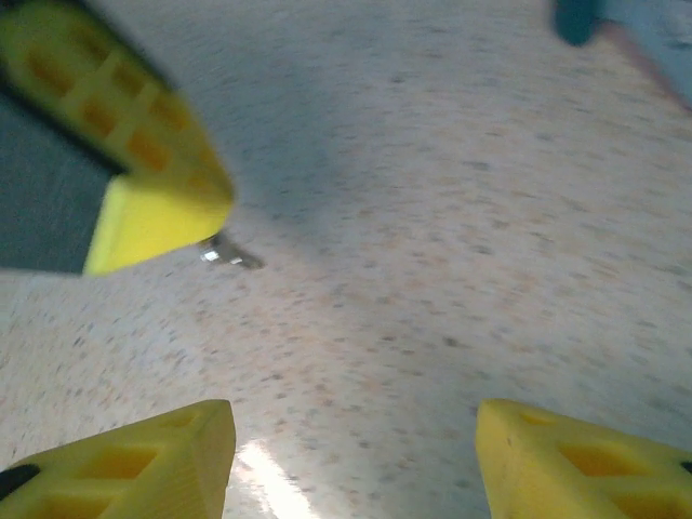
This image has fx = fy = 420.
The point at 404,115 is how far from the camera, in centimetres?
20 cm from the camera.
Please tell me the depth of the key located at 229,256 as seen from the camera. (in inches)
Around 6 in.
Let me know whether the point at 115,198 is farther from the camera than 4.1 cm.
yes
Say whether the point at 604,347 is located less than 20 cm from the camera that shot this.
yes
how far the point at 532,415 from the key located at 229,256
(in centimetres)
Looks like 11 cm.
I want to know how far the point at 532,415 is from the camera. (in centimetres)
Roughly 8 cm.
